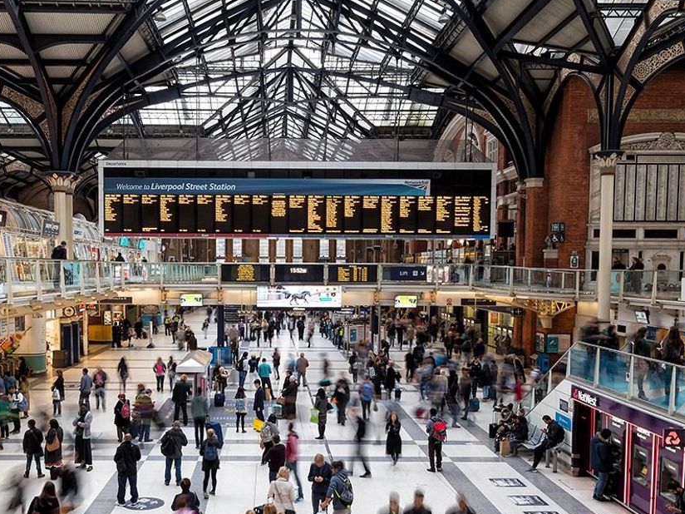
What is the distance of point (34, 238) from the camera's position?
27.3 metres

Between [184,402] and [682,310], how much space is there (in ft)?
48.3

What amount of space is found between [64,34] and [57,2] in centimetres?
206

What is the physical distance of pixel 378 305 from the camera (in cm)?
2470

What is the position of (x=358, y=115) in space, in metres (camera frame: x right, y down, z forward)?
(0.88, -8.48, 37.17)

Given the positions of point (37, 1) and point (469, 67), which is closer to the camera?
point (37, 1)

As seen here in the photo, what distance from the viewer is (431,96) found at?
28.2 m

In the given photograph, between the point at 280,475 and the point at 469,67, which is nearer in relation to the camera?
the point at 280,475

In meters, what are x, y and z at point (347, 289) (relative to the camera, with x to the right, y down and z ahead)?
(0.12, 1.26, 23.79)

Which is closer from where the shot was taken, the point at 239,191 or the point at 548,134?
the point at 239,191

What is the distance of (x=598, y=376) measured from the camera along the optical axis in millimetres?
13006

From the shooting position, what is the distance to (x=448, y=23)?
23.6 metres

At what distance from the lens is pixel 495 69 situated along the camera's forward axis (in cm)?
2491

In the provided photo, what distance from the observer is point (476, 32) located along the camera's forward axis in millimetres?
20550

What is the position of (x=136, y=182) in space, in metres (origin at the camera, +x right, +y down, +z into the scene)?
(-7.45, -2.69, 21.56)

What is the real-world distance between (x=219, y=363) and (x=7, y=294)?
10064 mm

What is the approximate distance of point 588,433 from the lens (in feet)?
44.3

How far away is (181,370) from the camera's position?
1569 centimetres

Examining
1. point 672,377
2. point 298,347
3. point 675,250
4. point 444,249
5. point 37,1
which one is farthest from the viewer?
point 444,249

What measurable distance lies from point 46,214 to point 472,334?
23.5m

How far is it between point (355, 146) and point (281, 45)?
9.66m

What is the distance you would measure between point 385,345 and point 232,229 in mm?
7672

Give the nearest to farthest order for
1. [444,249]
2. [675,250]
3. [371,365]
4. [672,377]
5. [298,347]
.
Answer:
1. [672,377]
2. [371,365]
3. [675,250]
4. [298,347]
5. [444,249]
